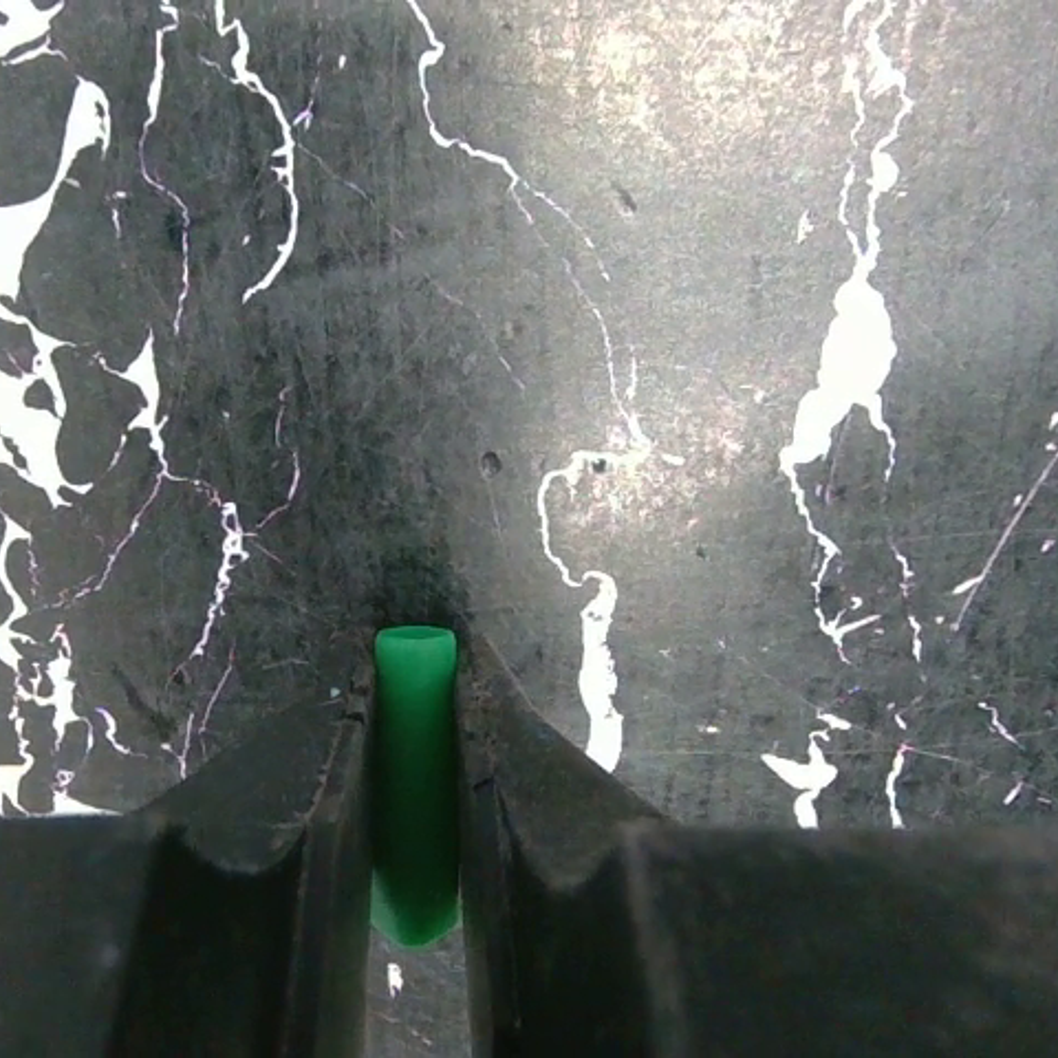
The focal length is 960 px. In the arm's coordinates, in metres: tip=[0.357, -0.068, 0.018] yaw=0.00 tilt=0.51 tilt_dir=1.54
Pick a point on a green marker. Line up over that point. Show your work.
Green marker: pixel (417, 651)
Going straight down, the gripper lands at: (414, 651)
Gap right in the picture: about 0.001 m
Gap up in the picture: about 0.013 m
Picture right, in the arm's axes = (cos(yaw), sin(yaw)) = (cos(0.00), sin(0.00)) = (1.000, 0.000)
Picture up, in the arm's axes = (-sin(yaw), cos(yaw)) = (0.000, 1.000)
Move = gap right * picture right + gap up * picture up = 0.001 * (1.000, 0.000) + 0.013 * (0.000, 1.000) = (0.001, 0.013) m
New position = tip + move = (0.357, -0.068) + (0.001, 0.013) = (0.358, -0.055) m
Length of the move = sqrt(0.001^2 + 0.013^2) = 0.013 m
Lined up before moving (within 0.02 m)? 0.013 < 0.02, so yes
